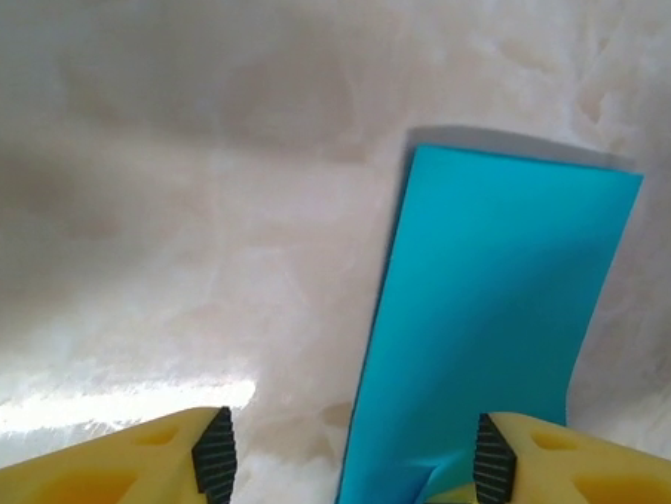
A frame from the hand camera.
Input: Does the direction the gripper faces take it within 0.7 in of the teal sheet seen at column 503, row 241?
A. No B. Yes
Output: A
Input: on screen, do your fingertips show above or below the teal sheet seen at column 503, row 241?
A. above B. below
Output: B
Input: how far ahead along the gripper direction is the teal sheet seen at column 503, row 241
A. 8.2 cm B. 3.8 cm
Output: A
